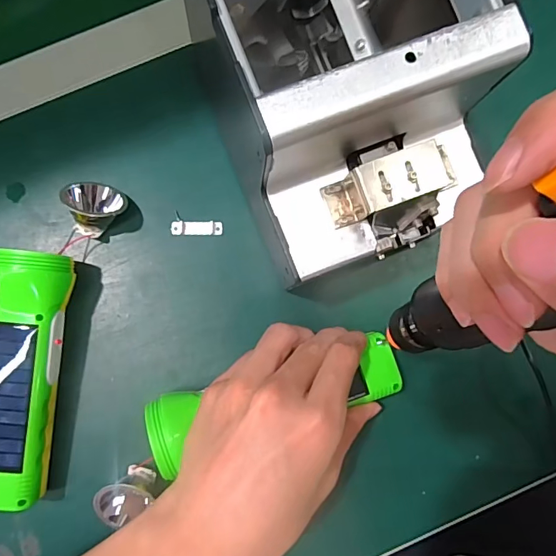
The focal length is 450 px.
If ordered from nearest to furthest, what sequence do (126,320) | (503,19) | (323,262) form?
(503,19)
(323,262)
(126,320)

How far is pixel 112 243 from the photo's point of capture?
0.323 meters

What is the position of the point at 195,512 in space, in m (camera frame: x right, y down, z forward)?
(-0.043, 0.120, 0.226)

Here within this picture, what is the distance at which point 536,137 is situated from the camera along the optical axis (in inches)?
4.62

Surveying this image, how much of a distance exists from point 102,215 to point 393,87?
0.675 ft

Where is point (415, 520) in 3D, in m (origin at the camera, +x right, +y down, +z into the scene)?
(0.095, 0.169, 0.320)

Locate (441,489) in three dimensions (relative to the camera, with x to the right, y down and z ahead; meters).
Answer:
(0.113, 0.149, 0.324)

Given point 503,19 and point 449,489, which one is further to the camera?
point 449,489

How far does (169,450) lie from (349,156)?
0.202 metres

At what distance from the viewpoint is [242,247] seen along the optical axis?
1.080 ft

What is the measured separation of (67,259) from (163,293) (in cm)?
6.9

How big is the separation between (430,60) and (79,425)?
305mm

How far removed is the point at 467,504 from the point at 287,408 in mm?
185

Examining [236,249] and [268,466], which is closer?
[268,466]

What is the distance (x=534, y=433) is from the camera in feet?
1.064

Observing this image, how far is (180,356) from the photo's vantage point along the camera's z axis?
31.7cm

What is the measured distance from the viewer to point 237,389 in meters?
0.246

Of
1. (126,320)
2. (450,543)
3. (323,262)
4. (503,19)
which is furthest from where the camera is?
(450,543)

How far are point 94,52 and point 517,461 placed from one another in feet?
1.648

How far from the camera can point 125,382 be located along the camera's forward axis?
314mm

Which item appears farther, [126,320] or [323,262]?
[126,320]

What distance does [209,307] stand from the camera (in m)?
0.325

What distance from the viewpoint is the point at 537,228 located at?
0.402 feet
